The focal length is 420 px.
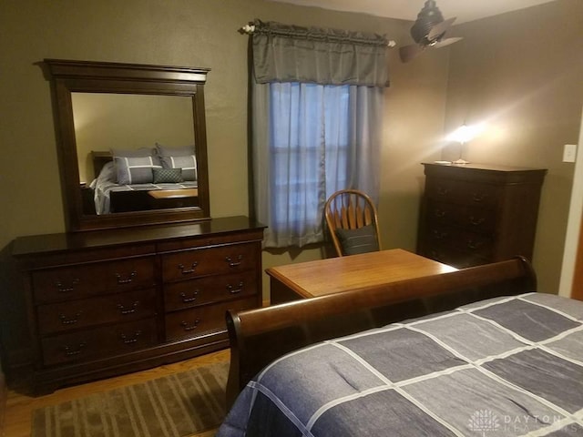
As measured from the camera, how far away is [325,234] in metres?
3.47

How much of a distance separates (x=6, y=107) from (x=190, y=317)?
5.31ft

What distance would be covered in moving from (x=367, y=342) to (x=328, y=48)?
2.44 meters

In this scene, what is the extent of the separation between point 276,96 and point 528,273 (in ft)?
6.56

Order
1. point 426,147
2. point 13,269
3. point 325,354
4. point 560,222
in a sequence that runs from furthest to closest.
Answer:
point 426,147, point 560,222, point 13,269, point 325,354

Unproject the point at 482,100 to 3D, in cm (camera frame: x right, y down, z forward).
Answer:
(161, -99, 353)

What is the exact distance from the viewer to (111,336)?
2.43 metres

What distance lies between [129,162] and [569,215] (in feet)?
10.1

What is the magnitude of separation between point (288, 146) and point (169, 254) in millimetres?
1230

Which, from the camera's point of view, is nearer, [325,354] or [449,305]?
[325,354]

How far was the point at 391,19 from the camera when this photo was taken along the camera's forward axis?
347cm

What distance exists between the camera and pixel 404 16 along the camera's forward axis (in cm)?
345

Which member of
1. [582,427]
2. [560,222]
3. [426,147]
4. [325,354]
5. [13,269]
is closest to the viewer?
[582,427]

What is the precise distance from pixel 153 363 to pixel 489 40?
11.5ft

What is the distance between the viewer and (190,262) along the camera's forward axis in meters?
2.58

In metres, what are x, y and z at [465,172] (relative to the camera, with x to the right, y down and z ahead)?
(1.35, -0.36, 3.24)

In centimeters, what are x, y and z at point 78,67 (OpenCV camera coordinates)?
(-126, -90, 249)

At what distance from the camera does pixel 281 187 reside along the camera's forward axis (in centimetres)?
321

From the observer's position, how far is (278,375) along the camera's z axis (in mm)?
1263

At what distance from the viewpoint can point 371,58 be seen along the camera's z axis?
10.9 feet

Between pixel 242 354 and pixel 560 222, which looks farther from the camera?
pixel 560 222

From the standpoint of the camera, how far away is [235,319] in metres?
1.43

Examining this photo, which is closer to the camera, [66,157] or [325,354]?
[325,354]
